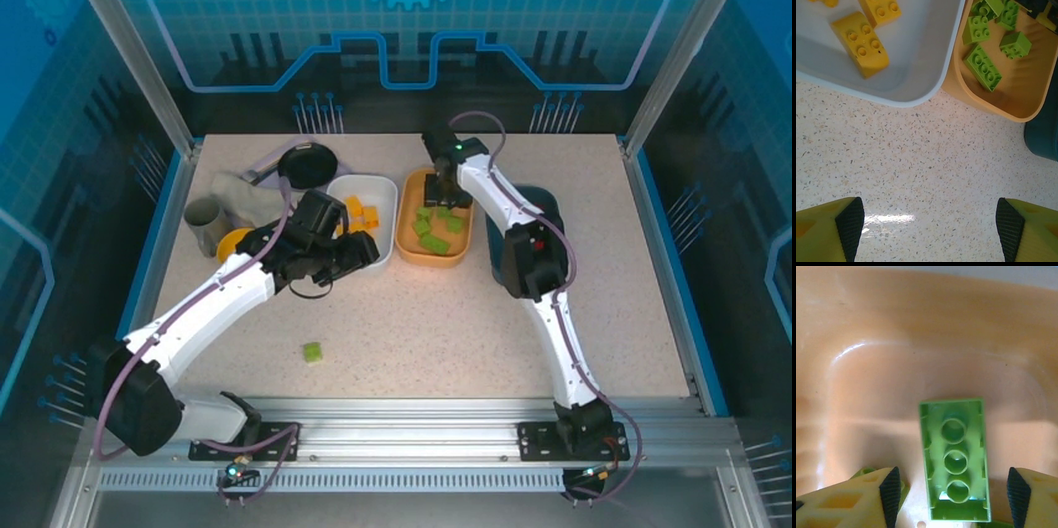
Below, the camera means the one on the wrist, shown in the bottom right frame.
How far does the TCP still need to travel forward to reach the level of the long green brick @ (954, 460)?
1.6 cm
